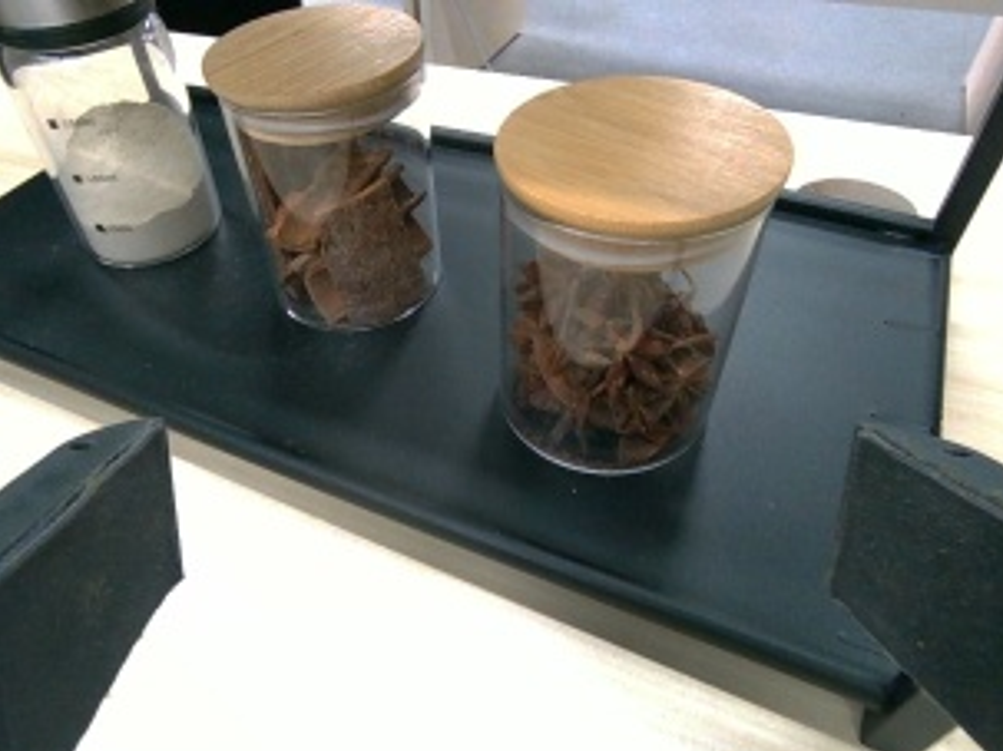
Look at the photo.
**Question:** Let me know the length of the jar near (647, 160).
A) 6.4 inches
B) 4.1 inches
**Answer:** B)

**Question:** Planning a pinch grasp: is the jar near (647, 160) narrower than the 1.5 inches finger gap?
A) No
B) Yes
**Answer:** A)

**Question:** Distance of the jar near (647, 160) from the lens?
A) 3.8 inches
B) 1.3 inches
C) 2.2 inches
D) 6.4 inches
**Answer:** D)

